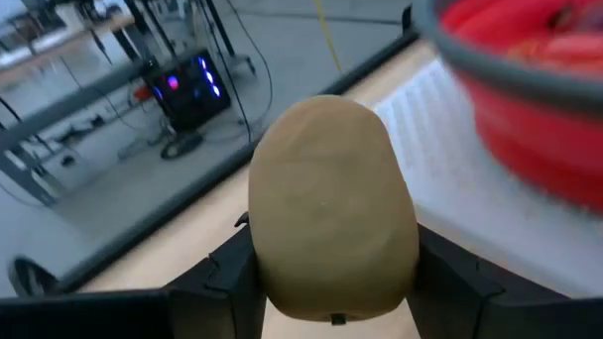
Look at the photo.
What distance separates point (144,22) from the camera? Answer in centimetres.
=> 266.7 centimetres
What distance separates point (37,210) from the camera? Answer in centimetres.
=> 226.0 centimetres
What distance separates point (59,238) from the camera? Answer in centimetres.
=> 197.1 centimetres
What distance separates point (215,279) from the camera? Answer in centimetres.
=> 6.5 centimetres
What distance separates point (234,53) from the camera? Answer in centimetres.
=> 311.8 centimetres
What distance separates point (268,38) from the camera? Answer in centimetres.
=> 342.6 centimetres
